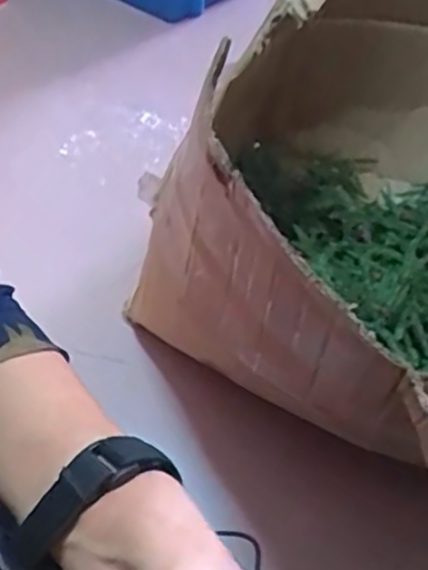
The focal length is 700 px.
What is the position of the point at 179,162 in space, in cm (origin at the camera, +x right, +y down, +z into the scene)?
(-3.8, -12.9, 75.4)

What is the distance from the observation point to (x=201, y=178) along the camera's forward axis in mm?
679

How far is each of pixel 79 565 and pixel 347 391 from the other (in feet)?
1.444

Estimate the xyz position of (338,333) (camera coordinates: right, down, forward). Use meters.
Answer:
(0.098, 0.040, 0.571)

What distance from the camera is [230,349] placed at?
2.586ft

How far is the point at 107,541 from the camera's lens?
229mm

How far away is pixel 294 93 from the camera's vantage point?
1.327m

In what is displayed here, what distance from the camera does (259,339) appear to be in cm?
71.3

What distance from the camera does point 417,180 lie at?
137.9 cm

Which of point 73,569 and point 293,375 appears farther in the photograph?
point 293,375

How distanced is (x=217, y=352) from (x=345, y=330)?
303mm

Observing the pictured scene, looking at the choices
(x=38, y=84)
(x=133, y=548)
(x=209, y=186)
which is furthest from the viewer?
(x=38, y=84)

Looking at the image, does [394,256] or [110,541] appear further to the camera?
[394,256]

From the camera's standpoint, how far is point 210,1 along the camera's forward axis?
5.844ft

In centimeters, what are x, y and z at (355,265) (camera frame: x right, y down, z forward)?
(21.5, -2.8, 110.5)

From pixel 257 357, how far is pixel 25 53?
4.557ft

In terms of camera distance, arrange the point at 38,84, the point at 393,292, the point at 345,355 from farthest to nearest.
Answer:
the point at 38,84 → the point at 393,292 → the point at 345,355

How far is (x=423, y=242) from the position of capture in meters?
1.177

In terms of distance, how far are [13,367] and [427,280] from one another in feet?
3.004

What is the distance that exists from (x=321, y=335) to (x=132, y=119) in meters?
1.010

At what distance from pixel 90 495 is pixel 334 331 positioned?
362 millimetres

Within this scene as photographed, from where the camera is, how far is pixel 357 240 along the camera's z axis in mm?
1170

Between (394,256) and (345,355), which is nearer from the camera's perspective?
(345,355)
